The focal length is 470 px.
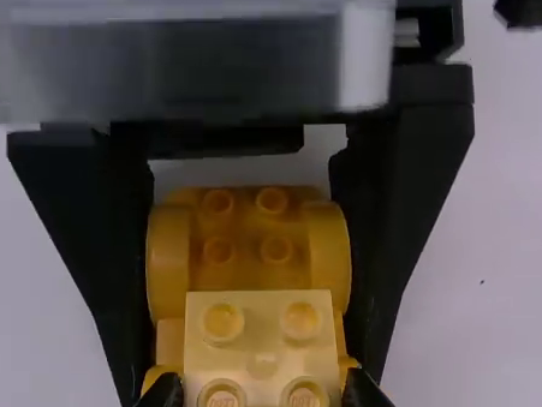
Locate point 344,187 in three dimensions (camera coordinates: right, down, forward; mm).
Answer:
(22, -5, 144)

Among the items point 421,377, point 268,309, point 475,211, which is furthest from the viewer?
point 475,211

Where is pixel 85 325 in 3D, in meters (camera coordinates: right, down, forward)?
(-0.059, 0.039, 0.147)

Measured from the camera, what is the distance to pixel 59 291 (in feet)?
0.500

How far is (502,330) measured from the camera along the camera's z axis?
0.504ft

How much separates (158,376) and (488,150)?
6.13 inches

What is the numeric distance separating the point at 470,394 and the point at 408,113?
0.306 feet

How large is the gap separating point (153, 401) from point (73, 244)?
0.044 metres

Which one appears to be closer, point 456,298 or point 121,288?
point 121,288

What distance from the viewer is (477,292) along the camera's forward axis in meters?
0.160

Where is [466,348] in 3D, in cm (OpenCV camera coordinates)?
(6.3, 4.7, 15.0)

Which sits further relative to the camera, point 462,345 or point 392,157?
point 462,345

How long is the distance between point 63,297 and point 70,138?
75 millimetres

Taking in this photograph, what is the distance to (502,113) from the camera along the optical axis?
205 millimetres

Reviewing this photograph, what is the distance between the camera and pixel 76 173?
9.9 cm

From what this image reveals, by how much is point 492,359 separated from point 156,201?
0.126 m

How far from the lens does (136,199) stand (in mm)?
119

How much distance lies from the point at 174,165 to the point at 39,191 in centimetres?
8.4

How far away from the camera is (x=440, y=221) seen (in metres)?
0.174

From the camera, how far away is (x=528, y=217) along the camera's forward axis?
0.583 feet

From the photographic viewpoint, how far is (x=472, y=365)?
0.147m

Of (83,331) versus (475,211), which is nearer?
(83,331)

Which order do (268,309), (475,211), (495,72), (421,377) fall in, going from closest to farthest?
(268,309), (421,377), (475,211), (495,72)
